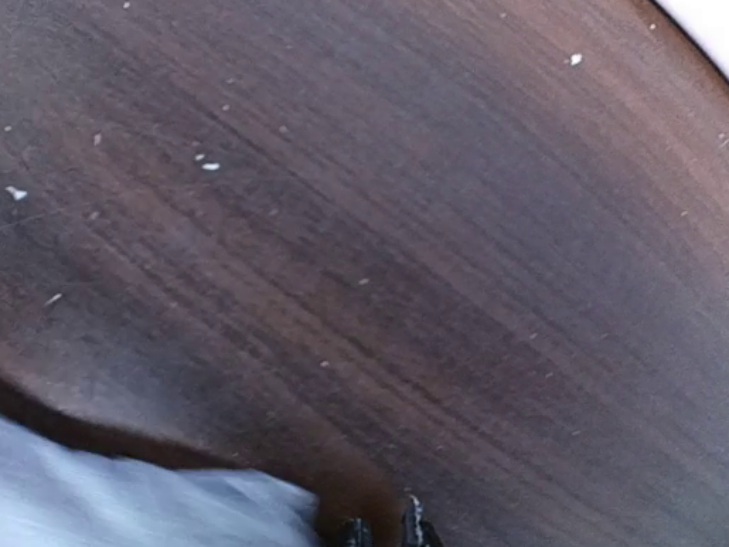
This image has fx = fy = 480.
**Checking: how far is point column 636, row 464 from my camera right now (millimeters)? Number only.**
113

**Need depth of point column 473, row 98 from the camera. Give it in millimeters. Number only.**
119

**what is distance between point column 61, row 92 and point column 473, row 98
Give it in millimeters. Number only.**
106

